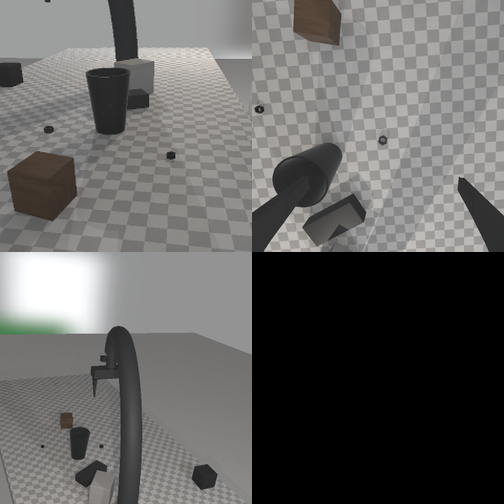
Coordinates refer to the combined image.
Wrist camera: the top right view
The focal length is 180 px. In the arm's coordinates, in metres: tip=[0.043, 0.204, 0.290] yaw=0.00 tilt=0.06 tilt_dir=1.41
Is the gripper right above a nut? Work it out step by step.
Nut: pixel (382, 143)
Spot straight below the gripper: (391, 125)
Gap right in the picture ≈ -0.016 m
Gap up in the picture ≈ -0.034 m
Picture right, in the arm's axes = (cos(yaw), sin(yaw)) = (cos(0.00), sin(0.00)) = (1.000, 0.000)
Picture up, in the arm's axes = (-sin(yaw), cos(yaw)) = (0.000, 1.000)
Move = gap right × picture right + gap up × picture up = -0.016 × (1.000, 0.000) + (-0.034) × (0.000, 1.000) = (-0.016, -0.034) m
Target = tip + move = (0.043, 0.204) + (-0.016, -0.034) = (0.027, 0.170) m
Distance to move = √((-0.016)² + (-0.034)²) = 0.038 m
Lined up (within 0.02 m)? 0.038 ≥ 0.02, so no
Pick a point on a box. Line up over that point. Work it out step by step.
Box: pixel (335, 220)
Spot straight below the gripper: (391, 125)
Gap right in the picture ≈ -0.109 m
Gap up in the picture ≈ -0.184 m
Picture right, in the arm's axes = (cos(yaw), sin(yaw)) = (cos(0.00), sin(0.00)) = (1.000, 0.000)
Picture up, in the arm's axes = (-sin(yaw), cos(yaw)) = (0.000, 1.000)
Move = gap right × picture right + gap up × picture up = -0.109 × (1.000, 0.000) + (-0.184) × (0.000, 1.000) = (-0.109, -0.184) m
Target = tip + move = (0.043, 0.204) + (-0.109, -0.184) = (-0.066, 0.020) m
Distance to move = √((-0.109)² + (-0.184)²) = 0.214 m
Lined up before the move (within 0.02 m)? 0.214 ≥ 0.02, so no
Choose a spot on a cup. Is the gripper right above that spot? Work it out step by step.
Cup: pixel (305, 167)
Spot straight below the gripper: (391, 125)
Gap right in the picture ≈ -0.154 m
Gap up in the picture ≈ -0.070 m
Picture right, in the arm's axes = (cos(yaw), sin(yaw)) = (cos(0.00), sin(0.00)) = (1.000, 0.000)
Picture up, in the arm's axes = (-sin(yaw), cos(yaw)) = (0.000, 1.000)
Move = gap right × picture right + gap up × picture up = -0.154 × (1.000, 0.000) + (-0.070) × (0.000, 1.000) = (-0.154, -0.070) m
Target = tip + move = (0.043, 0.204) + (-0.154, -0.070) = (-0.111, 0.134) m
Distance to move = √((-0.154)² + (-0.070)²) = 0.169 m
Lined up (within 0.02 m)? 0.169 ≥ 0.02, so no
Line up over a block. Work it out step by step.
Block: pixel (317, 21)
Spot straight below the gripper: (391, 125)
Gap right in the picture ≈ -0.107 m
Gap up in the picture ≈ 0.168 m
Picture right, in the arm's axes = (cos(yaw), sin(yaw)) = (cos(0.00), sin(0.00)) = (1.000, 0.000)
Picture up, in the arm's axes = (-sin(yaw), cos(yaw)) = (0.000, 1.000)
Move = gap right × picture right + gap up × picture up = -0.107 × (1.000, 0.000) + 0.168 × (0.000, 1.000) = (-0.107, 0.168) m
Target = tip + move = (0.043, 0.204) + (-0.107, 0.168) = (-0.064, 0.372) m
Distance to move = √((-0.107)² + 0.168²) = 0.199 m
Lined up before the move (within 0.02 m)? 0.199 ≥ 0.02, so no
